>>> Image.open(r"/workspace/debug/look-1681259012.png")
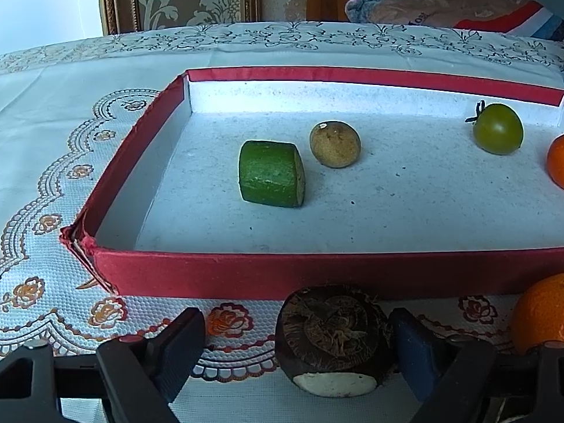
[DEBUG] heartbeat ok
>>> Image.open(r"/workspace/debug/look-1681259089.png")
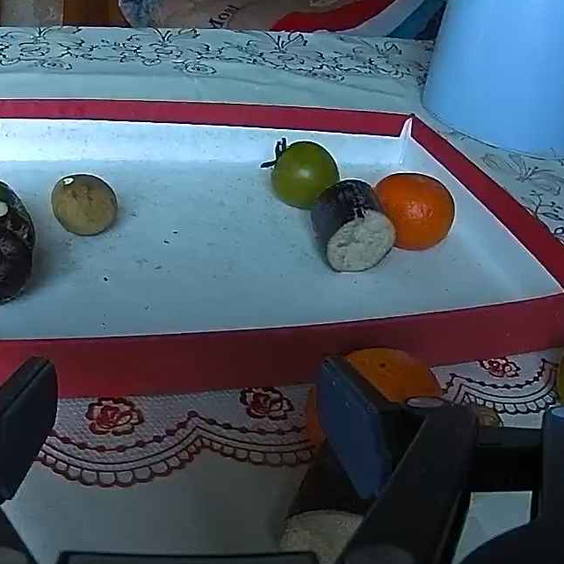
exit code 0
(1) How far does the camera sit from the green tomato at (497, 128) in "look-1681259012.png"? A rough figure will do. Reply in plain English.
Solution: 26 centimeters.
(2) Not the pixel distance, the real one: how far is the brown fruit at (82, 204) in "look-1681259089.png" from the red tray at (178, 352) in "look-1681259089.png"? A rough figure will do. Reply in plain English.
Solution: ~11 centimeters
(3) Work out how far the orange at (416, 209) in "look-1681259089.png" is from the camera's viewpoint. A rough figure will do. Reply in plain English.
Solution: Looks like 30 centimeters.
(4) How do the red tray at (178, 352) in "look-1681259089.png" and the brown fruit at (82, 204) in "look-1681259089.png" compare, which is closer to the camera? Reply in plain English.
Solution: the red tray
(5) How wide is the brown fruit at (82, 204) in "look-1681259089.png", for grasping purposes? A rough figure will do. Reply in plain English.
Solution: It's about 3 centimeters across.
